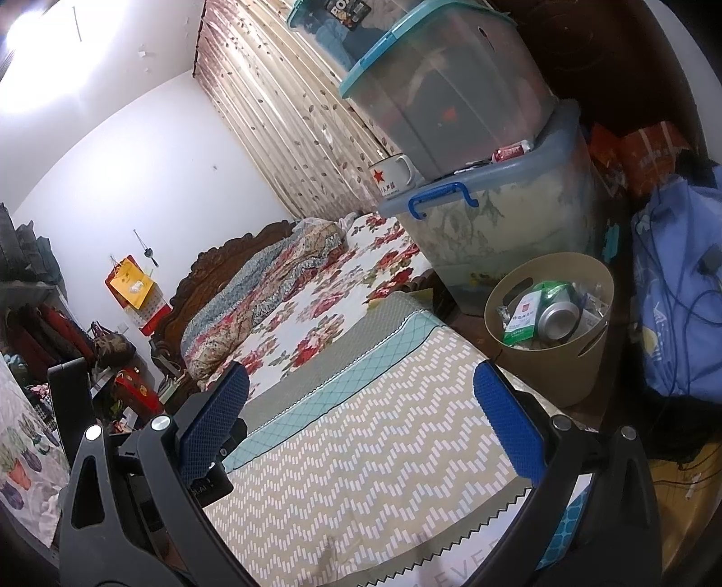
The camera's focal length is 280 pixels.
| the surface at (142, 348) depth from viewpoint (m) | 1.88 |
| distance camera to the surface at (428, 320) (m) | 0.48 |
| nearer of the surface at (151, 346) and the surface at (396, 411) | surface at (396, 411) |
| the surface at (563, 254) ↔ the surface at (428, 320) distance (m) | 0.27 |
| the surface at (198, 273) range from camera (m) | 2.16 |
| viewer distance to the surface at (563, 254) (m) | 0.38 |
| point-to-point distance the surface at (178, 281)–the surface at (142, 348) (m) | 0.72 |
| distance camera to the surface at (178, 281) (m) | 2.10 |
